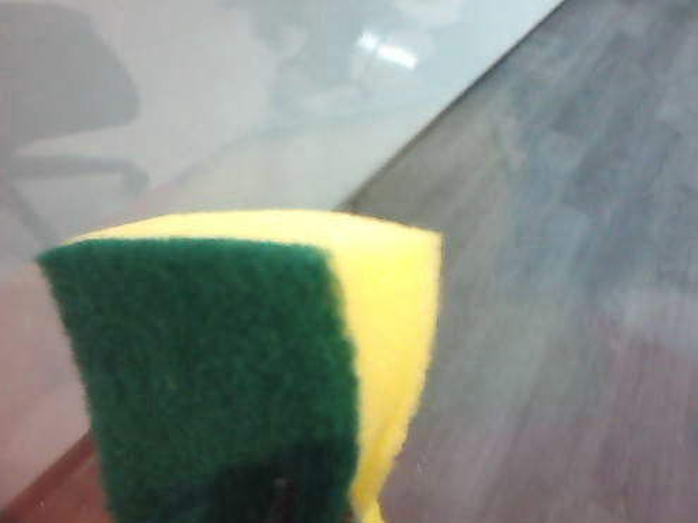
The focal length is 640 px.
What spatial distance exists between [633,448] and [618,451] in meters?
0.043

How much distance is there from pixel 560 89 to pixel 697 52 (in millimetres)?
1221

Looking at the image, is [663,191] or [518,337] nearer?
[518,337]

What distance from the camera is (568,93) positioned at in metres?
2.713

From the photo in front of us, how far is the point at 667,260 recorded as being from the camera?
1.951 metres

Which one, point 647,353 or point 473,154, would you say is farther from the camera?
point 473,154

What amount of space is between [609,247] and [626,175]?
48.0 centimetres

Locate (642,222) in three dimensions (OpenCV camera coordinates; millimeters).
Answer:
(969, -130, 2078)

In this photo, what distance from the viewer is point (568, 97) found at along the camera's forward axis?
2.677 meters

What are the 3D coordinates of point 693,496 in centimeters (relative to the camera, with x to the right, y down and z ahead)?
(73.0, 50.0, 135.6)

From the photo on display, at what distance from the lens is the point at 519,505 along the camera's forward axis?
1279mm

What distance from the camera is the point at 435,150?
218.6 centimetres

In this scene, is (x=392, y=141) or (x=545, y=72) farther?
(x=545, y=72)

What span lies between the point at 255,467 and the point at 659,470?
1521 mm

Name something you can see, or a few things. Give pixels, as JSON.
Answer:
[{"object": "sponge", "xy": [217, 365]}]

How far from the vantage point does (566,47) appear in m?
3.094

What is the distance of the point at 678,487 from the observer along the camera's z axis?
136.7 centimetres

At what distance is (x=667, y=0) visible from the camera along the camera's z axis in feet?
13.038
